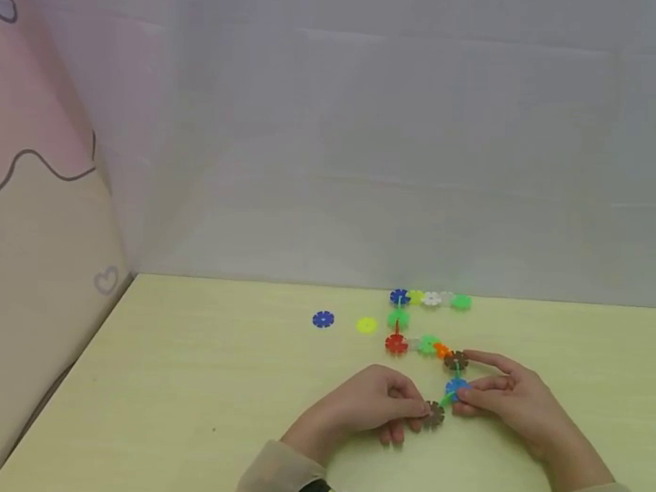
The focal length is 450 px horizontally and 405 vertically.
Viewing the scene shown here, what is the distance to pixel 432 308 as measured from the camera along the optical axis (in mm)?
661

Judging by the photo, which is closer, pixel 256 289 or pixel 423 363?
pixel 423 363

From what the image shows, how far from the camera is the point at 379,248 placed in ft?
2.119

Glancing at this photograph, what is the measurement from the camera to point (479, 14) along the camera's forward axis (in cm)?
43.0

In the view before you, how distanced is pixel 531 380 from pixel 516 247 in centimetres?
20.5

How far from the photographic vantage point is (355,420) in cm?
47.8

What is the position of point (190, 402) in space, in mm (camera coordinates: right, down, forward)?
(-175, 224, 599)

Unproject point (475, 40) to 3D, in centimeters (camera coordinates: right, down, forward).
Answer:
(15.0, -23.0, 44.4)

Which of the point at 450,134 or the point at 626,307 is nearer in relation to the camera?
the point at 450,134

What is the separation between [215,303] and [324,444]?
0.327 metres

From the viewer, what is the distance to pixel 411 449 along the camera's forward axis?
52.2 cm

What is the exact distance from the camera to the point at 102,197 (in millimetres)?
727

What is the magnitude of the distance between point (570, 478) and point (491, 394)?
11.5 cm

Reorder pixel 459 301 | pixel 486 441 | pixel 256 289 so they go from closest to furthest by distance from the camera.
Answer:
pixel 486 441, pixel 459 301, pixel 256 289

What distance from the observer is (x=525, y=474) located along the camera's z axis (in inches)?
18.88

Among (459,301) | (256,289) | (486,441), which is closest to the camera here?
(486,441)

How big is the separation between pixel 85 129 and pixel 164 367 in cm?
38.0

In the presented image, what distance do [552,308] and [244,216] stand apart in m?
0.476

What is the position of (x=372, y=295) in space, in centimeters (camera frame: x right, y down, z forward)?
(7.0, 8.4, 68.7)

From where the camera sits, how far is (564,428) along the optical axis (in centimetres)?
44.6

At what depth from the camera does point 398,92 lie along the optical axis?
1.626ft

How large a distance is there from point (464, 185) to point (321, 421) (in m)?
0.354

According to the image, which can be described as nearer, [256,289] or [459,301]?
[459,301]
